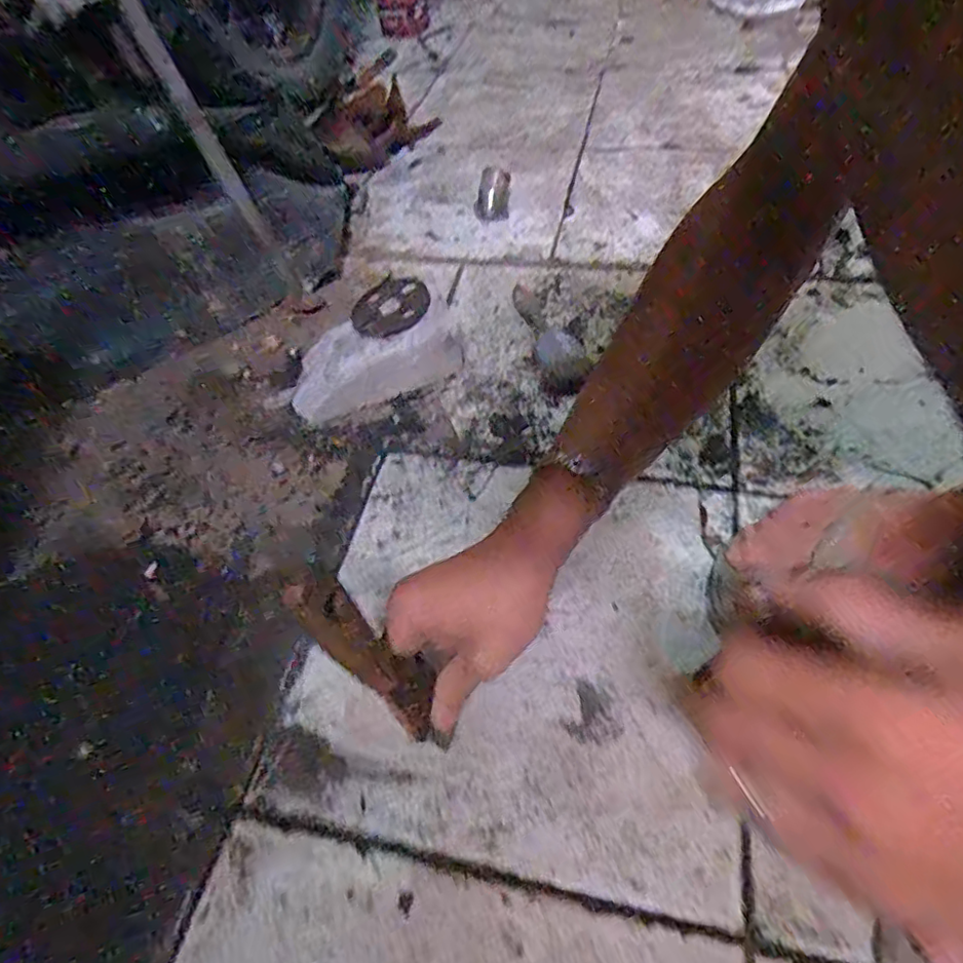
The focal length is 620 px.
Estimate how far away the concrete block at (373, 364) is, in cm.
60.1
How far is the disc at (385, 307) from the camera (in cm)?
59.5
